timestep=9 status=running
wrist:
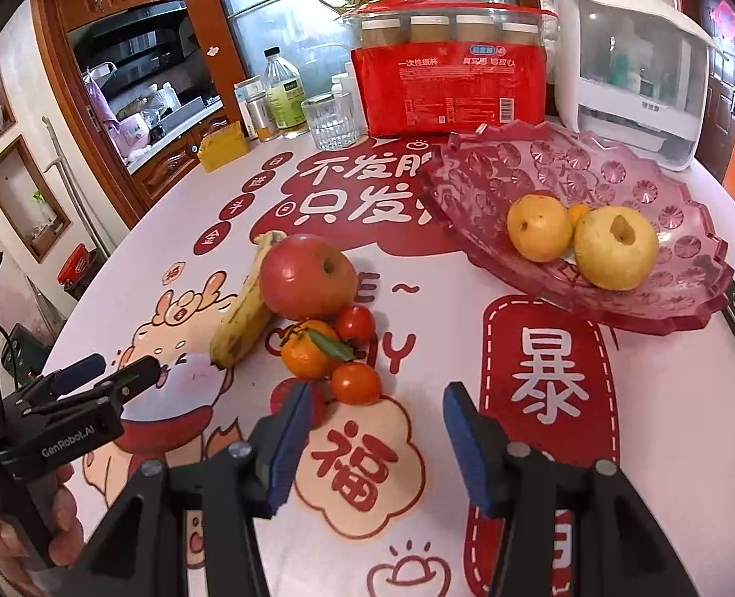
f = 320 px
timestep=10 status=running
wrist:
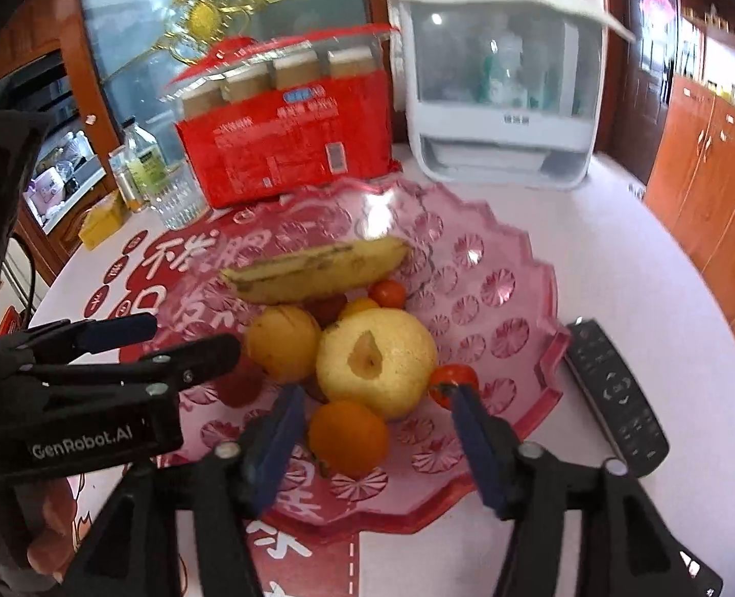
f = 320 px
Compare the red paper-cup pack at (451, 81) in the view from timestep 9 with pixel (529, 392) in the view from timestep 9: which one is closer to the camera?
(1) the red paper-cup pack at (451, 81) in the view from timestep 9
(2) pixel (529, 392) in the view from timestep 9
(2)
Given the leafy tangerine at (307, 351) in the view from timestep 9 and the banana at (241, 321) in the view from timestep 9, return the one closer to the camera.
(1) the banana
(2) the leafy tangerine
(2)
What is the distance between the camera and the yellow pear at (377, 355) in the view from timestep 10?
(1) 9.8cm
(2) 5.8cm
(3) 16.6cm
(3)
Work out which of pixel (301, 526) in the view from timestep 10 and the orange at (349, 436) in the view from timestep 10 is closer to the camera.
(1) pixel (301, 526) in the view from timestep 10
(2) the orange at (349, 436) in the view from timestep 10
(1)
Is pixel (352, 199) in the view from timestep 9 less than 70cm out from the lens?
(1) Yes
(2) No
(1)
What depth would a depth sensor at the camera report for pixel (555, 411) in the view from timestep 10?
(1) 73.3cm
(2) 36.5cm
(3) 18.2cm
(3)
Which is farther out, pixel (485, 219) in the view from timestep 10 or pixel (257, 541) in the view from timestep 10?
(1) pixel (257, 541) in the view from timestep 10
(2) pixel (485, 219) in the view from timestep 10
(2)
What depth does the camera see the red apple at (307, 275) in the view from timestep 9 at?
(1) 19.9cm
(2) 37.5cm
(1)
